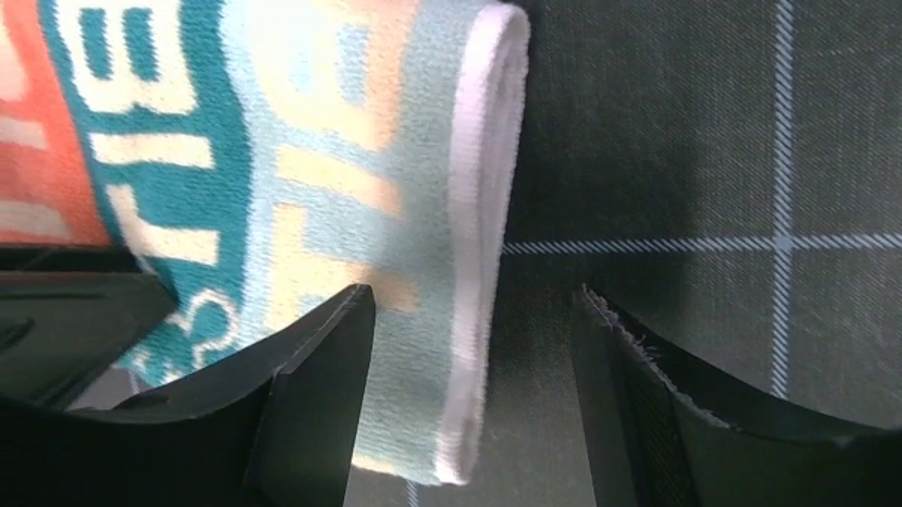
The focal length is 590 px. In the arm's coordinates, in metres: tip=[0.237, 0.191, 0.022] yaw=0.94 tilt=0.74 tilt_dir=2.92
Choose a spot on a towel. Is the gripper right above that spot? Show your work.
Towel: pixel (290, 135)
Spot straight below the gripper: (469, 306)
Error right in the picture ≈ -0.043 m
Error up in the picture ≈ 0.043 m
Picture right, in the arm's axes = (cos(yaw), sin(yaw)) = (cos(0.94), sin(0.94)) = (0.590, 0.808)
Picture up, in the arm's axes = (-sin(yaw), cos(yaw)) = (-0.808, 0.590)
Move = error right × picture right + error up × picture up = -0.043 × (0.590, 0.808) + 0.043 × (-0.808, 0.590) = (-0.060, -0.009) m
Target = tip + move = (0.237, 0.191) + (-0.060, -0.009) = (0.177, 0.182) m
Length of the move = √((-0.060)² + (-0.009)²) = 0.061 m
Lined up (within 0.02 m)? 0.061 ≥ 0.02, so no
